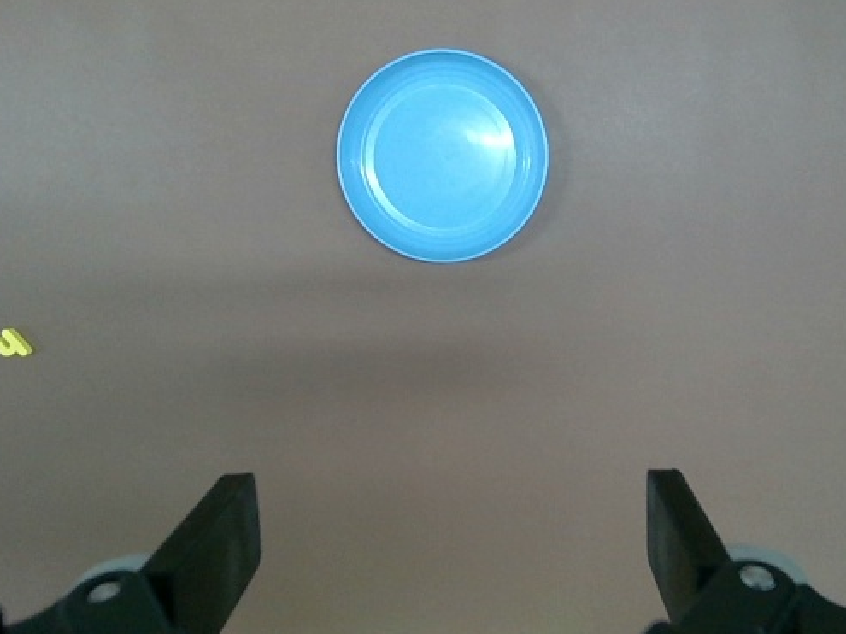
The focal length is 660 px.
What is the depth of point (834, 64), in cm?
61.7
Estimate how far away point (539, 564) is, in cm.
67.5
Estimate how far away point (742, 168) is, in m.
0.630
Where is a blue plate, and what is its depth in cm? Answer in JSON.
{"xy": [443, 135], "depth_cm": 63.3}
